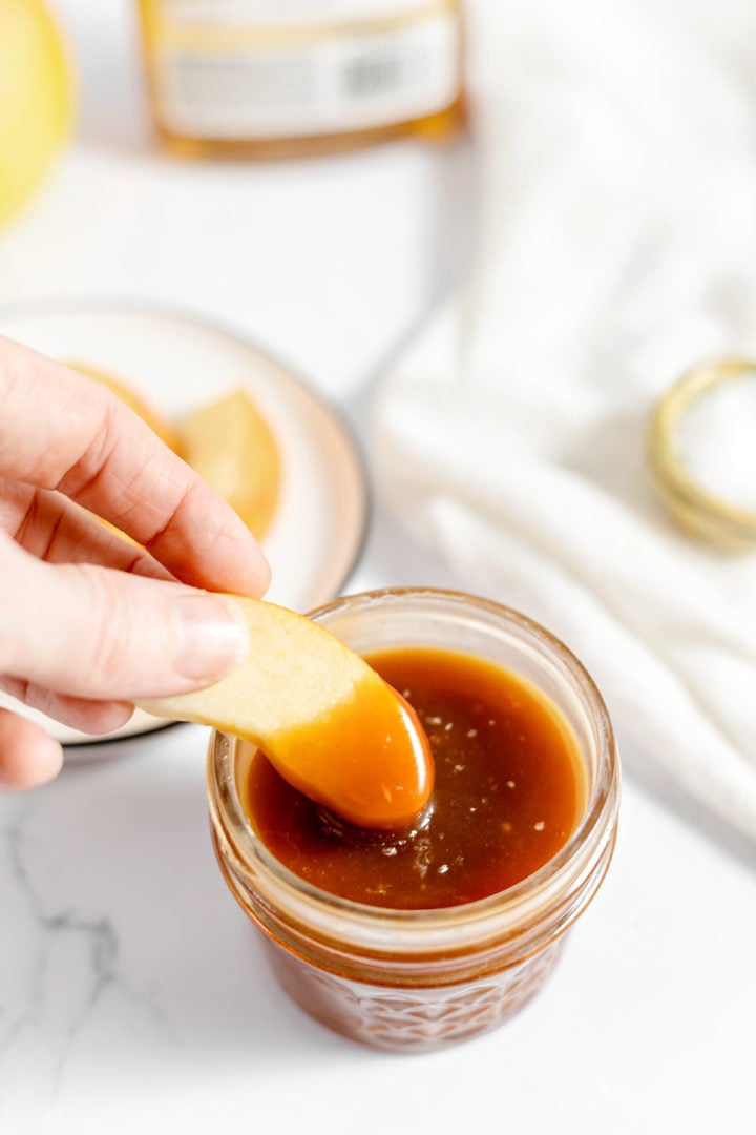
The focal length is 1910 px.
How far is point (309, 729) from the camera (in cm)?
31.4
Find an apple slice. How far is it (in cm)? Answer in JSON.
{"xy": [317, 720], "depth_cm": 31.4}
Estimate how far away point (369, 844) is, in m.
0.32
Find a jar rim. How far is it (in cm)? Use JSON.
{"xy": [477, 907], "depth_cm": 29.7}
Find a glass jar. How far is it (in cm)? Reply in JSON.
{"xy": [445, 944], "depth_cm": 29.9}
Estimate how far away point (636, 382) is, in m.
0.43
